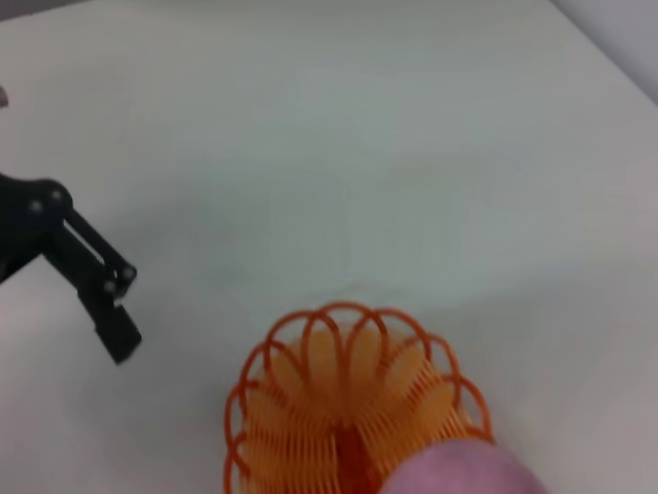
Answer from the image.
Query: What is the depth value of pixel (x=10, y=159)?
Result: The depth is 20.1 inches.
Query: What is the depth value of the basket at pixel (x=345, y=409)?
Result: The depth is 14.3 inches.
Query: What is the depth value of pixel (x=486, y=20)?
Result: The depth is 23.4 inches.
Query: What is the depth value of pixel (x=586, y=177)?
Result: The depth is 18.6 inches.
